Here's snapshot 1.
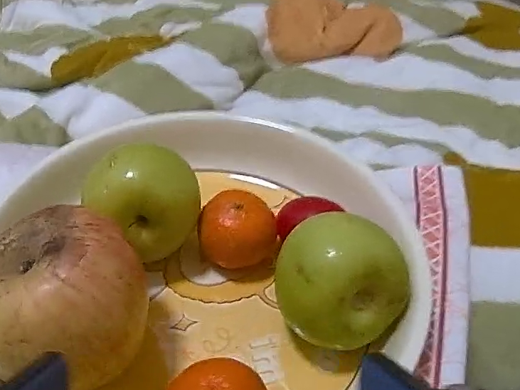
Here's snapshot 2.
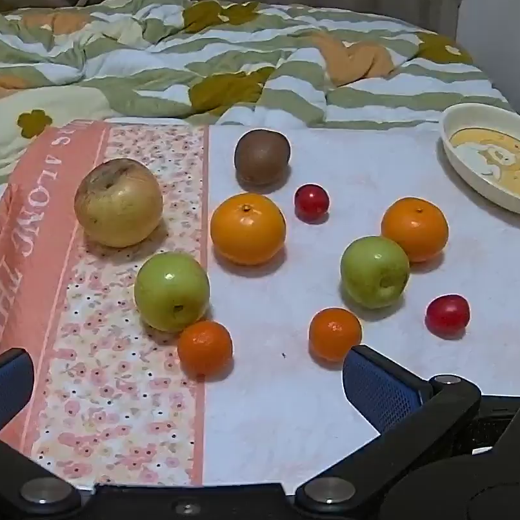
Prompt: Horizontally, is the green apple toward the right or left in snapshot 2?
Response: Left

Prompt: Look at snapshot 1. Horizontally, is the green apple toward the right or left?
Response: Right

